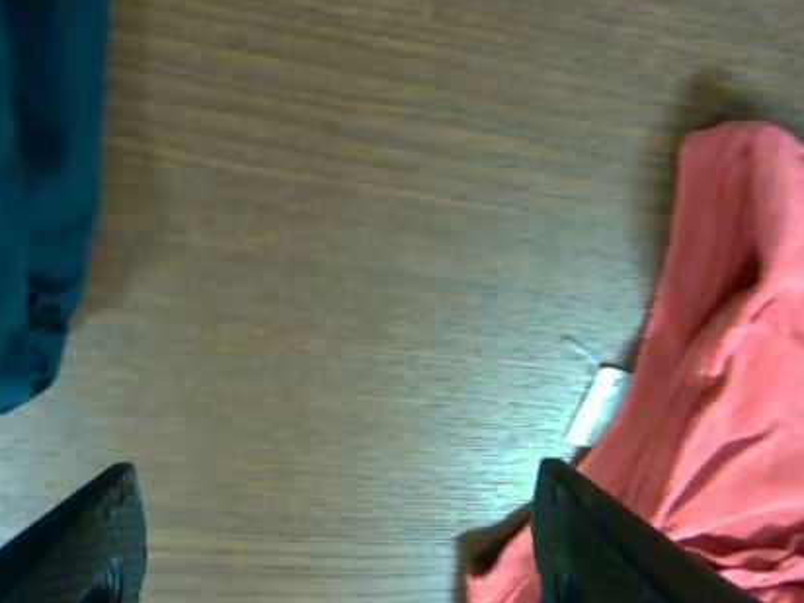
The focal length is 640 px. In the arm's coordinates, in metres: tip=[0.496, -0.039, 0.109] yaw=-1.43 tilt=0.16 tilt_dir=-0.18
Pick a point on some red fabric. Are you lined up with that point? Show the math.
Red fabric: pixel (781, 451)
Going straight down, the gripper lands at: (325, 268)
Error right in the image ≈ 0.165 m
Error up in the image ≈ -0.069 m
Image right, in the arm's axes = (cos(yaw), sin(yaw)) = (cos(-1.43), sin(-1.43)) = (0.140, -0.990)
Image up, in the arm's axes = (-sin(yaw), cos(yaw)) = (0.990, 0.140)
Move = error right × image right + error up × image up = 0.165 × (0.140, -0.990) + (-0.069) × (0.990, 0.140) = (-0.045, -0.173) m
New position = tip + move = (0.496, -0.039) + (-0.045, -0.173) = (0.451, -0.212) m
Distance to move = √((-0.045)² + (-0.173)²) = 0.179 m
Lined up (within 0.02 m)? 0.179 ≥ 0.02, so no
